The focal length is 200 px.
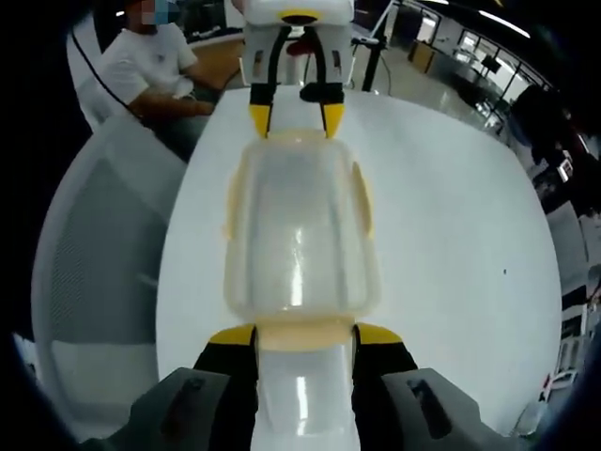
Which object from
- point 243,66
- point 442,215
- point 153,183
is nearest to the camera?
point 243,66

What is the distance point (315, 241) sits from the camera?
0.195 meters

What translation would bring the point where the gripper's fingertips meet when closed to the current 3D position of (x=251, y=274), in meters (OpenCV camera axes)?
(-0.062, -0.013, 0.057)

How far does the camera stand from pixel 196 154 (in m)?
0.300

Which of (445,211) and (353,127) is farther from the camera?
(353,127)

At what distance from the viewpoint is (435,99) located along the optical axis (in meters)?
2.080

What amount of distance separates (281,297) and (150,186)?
0.864 feet

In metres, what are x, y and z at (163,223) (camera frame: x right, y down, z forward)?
(-0.218, -0.012, 0.255)

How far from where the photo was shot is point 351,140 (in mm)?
328

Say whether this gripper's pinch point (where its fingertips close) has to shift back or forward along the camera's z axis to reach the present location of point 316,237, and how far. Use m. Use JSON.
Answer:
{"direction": "forward", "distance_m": 0.070}

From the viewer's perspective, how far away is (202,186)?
272 millimetres

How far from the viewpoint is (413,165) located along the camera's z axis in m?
0.316

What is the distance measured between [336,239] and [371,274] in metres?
0.073

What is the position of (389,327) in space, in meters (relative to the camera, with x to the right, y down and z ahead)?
(0.103, 0.117, 0.204)

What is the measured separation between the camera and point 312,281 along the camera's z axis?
17.9cm

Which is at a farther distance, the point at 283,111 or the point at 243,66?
the point at 283,111

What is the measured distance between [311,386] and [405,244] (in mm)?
218

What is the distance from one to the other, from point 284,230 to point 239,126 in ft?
0.865

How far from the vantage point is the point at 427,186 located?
0.298 meters

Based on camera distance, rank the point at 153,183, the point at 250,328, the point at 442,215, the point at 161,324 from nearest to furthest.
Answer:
the point at 250,328, the point at 161,324, the point at 153,183, the point at 442,215

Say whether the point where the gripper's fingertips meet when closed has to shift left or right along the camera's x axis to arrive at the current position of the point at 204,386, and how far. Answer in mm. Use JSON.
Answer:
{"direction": "left", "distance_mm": 45}

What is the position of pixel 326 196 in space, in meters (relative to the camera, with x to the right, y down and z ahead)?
(0.025, -0.037, 0.216)

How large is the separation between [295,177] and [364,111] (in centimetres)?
28.8

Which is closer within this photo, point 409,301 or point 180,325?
point 180,325

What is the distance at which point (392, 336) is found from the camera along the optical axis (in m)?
0.083

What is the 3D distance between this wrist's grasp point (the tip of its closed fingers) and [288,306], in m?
0.049

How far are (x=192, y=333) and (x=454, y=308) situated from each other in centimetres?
35.4
